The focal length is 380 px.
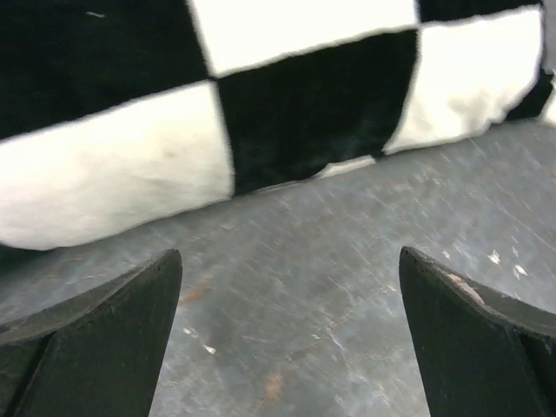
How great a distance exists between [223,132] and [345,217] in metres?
0.164

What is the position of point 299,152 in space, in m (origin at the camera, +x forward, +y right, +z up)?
(0.285, 0.016, 0.042)

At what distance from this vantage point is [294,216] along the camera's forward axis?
35.4cm

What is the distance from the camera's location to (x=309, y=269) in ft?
1.087

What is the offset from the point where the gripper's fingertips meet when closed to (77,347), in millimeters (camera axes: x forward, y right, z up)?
(-70, -46, -10)

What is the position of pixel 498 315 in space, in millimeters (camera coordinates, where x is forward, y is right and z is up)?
(79, 48, -23)

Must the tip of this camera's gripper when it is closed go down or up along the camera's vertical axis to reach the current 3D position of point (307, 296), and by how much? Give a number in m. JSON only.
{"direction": "down", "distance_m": 0.056}

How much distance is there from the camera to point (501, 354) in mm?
74

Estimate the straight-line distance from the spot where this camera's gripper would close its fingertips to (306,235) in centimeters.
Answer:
19.8

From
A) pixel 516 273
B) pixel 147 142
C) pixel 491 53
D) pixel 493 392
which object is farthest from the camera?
pixel 516 273

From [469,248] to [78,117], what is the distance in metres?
0.329

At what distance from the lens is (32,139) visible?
0.195 m

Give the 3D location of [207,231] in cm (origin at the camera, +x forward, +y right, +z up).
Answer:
(34.6, -6.4, -2.1)

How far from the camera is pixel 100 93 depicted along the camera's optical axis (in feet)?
0.646

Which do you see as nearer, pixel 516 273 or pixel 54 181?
pixel 54 181

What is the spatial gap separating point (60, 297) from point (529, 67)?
0.448 m

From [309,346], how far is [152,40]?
0.243 m

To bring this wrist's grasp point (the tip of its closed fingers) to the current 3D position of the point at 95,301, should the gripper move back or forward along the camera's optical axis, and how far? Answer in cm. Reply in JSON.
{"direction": "back", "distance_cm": 5.5}

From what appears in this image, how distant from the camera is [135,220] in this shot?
28.4cm

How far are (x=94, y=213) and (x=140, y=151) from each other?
5.8 centimetres

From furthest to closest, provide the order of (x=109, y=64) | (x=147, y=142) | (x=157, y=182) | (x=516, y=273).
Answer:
(x=516, y=273) → (x=157, y=182) → (x=147, y=142) → (x=109, y=64)

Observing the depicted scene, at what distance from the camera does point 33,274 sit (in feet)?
1.066

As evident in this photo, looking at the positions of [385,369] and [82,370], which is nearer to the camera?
[82,370]

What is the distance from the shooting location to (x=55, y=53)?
0.611 feet

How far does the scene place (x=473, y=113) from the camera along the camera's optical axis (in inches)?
13.25

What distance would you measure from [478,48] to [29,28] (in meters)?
0.294
